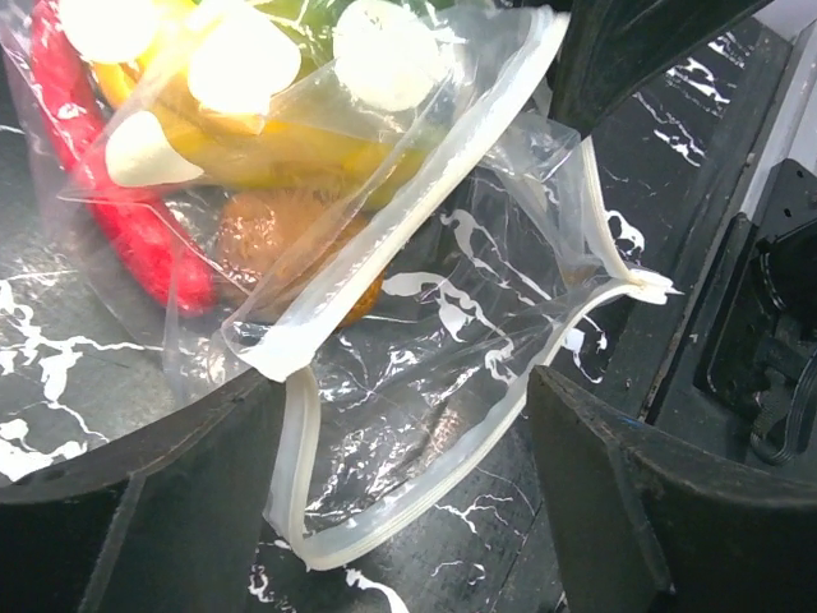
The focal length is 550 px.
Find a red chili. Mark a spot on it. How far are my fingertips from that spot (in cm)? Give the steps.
Where the fingertips would meet: pixel (403, 377), depth: about 14.9 cm
Red chili: pixel (130, 213), depth: about 20.2 cm
Ahead = object depth - fingertip depth = 20.2 - 14.9 = 5.3 cm
Right of the fingertips: about -10.1 cm
Down from the fingertips: about -5.4 cm
Distance = sqrt(ahead^2 + right^2 + down^2) = sqrt(5.3^2 + (-10.1)^2 + (-5.4)^2) = 12.6 cm
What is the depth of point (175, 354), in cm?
21.6
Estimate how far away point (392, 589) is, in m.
0.212
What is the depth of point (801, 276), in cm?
29.9
